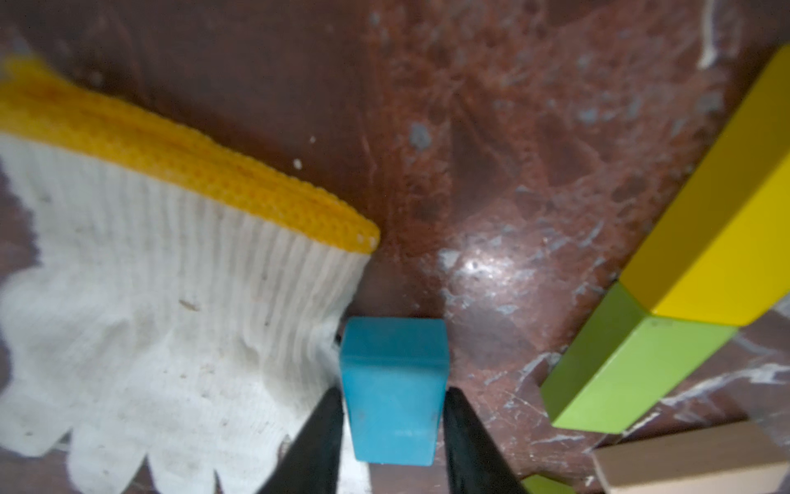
Q1. The glove located at (x=149, y=299), left or right of the fingertips, and how much in mm? Roughly is fine.
A1. 63 left

Q2. From the end effector's own viewpoint, up or down to point at the glove located at (x=149, y=299)?
A2. up

